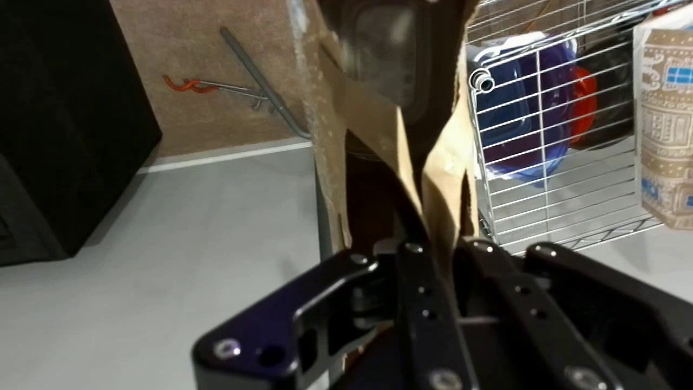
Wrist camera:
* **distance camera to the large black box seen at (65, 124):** 103 cm
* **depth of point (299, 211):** 122 cm
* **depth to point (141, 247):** 117 cm
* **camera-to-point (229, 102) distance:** 154 cm
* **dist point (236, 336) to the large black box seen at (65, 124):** 120 cm
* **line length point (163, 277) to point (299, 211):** 41 cm
